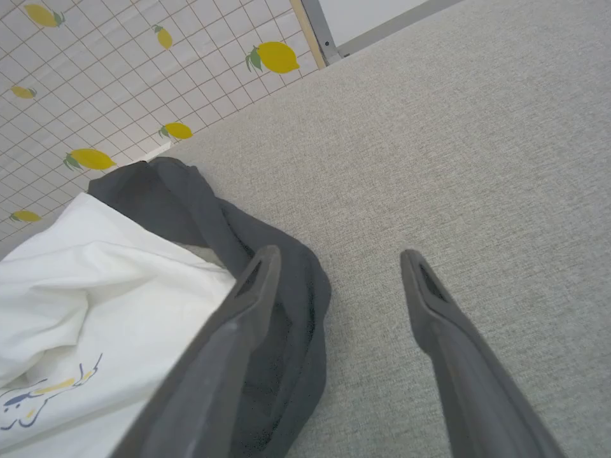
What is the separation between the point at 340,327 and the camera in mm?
170

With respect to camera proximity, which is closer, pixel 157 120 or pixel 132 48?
pixel 132 48

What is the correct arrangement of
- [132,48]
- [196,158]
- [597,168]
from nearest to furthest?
[597,168], [196,158], [132,48]

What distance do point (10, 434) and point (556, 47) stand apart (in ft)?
1.48

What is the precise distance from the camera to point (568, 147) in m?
0.17

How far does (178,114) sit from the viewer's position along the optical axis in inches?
33.29

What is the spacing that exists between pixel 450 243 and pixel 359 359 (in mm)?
79

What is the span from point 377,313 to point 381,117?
159 mm

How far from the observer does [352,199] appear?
212 millimetres

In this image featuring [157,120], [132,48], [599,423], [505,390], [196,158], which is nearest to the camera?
[505,390]

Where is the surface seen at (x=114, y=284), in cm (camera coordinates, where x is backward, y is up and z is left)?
(-23.0, -3.9, 13.5)

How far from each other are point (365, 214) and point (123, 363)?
0.18m

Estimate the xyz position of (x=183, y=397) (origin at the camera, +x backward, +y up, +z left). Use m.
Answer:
(-0.064, -0.034, 0.024)

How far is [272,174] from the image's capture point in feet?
0.86

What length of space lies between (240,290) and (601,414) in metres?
0.14

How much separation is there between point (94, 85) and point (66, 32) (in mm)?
119

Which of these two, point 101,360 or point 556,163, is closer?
point 556,163

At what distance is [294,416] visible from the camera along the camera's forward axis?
14.6 cm

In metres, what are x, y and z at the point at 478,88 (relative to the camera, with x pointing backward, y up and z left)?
(-0.221, 0.105, -0.128)

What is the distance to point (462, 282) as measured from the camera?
15.4 centimetres

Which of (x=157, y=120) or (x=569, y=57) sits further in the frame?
(x=157, y=120)

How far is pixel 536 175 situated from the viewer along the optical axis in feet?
0.55

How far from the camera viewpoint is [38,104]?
771 mm
